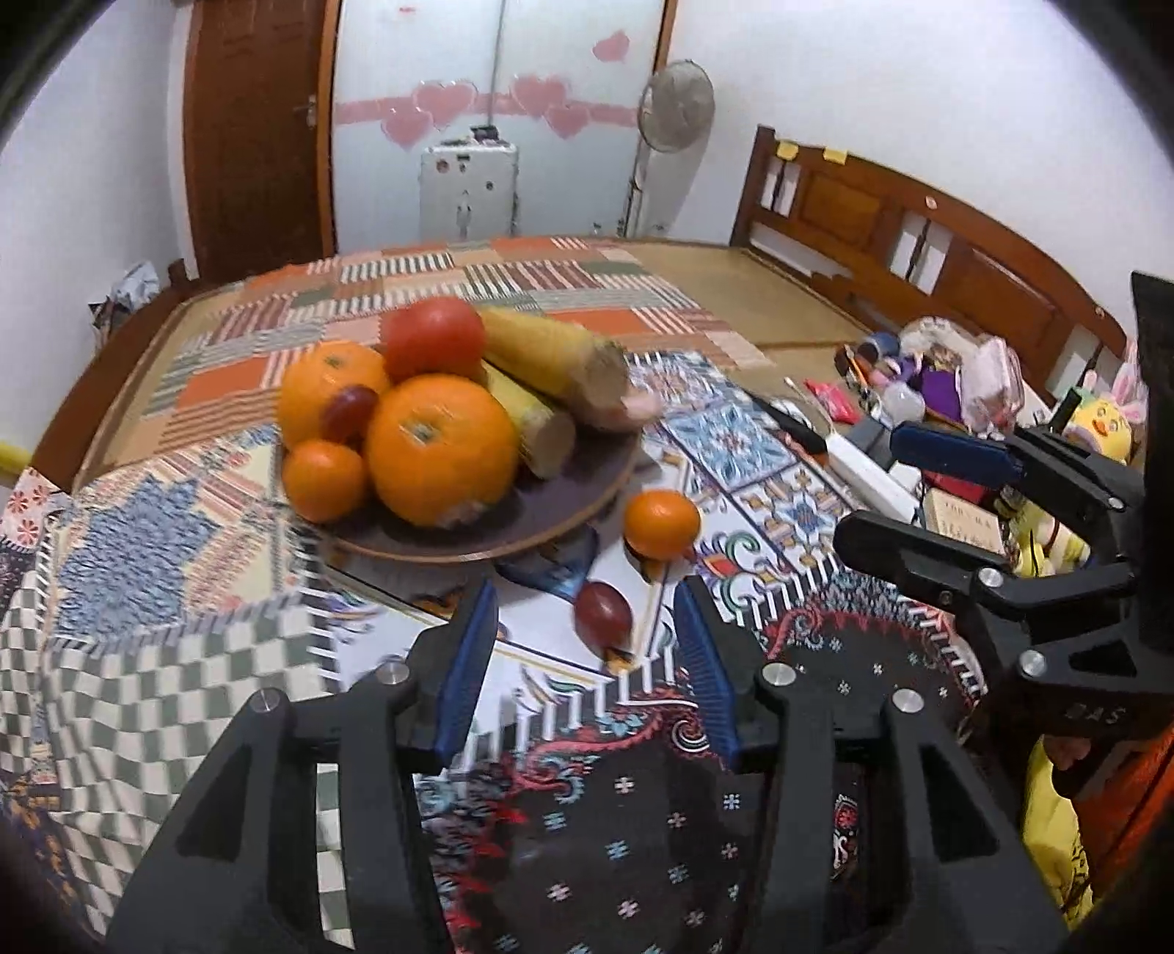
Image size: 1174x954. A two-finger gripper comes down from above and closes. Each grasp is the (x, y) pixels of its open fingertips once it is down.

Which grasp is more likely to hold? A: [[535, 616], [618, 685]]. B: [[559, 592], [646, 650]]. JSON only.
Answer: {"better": "B", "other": "slips"}

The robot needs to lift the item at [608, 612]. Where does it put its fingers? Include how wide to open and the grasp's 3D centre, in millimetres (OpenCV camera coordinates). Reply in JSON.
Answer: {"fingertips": [[544, 607], [658, 634]], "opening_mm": 46, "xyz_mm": [5, 58, 170]}

